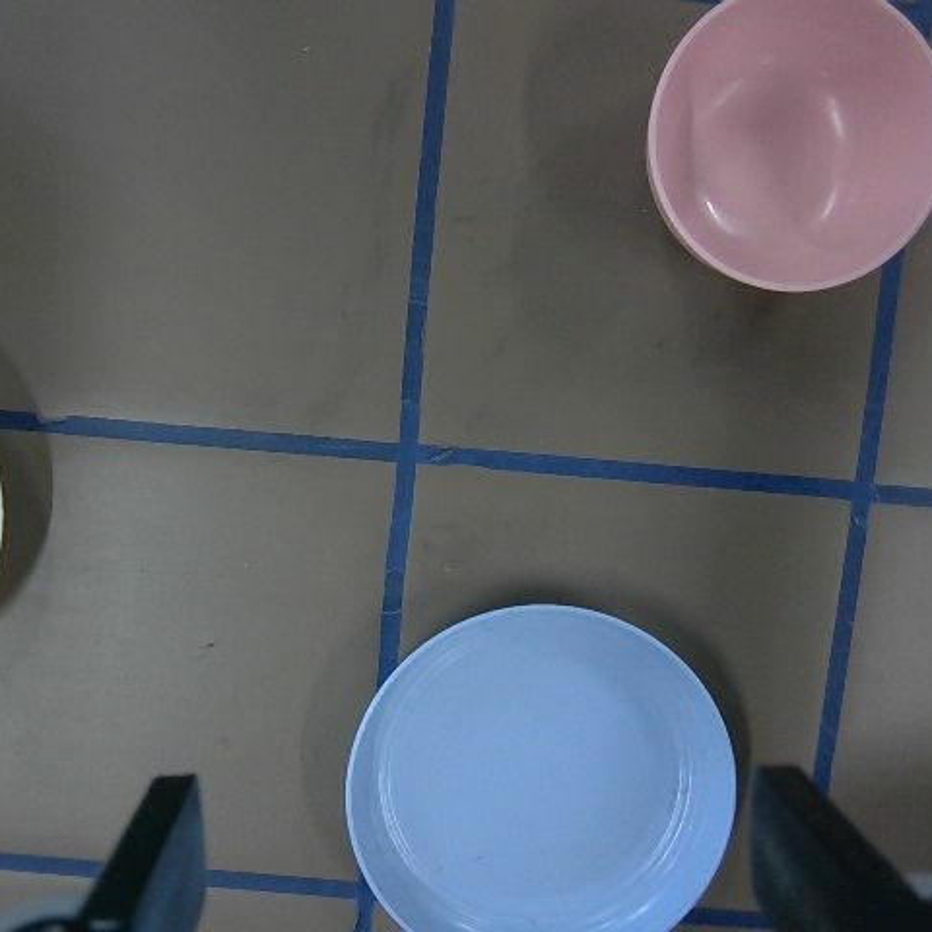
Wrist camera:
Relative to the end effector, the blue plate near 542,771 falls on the right.
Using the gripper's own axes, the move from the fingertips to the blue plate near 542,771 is 6.1 cm to the right, 14.0 cm down and 30.9 cm forward.
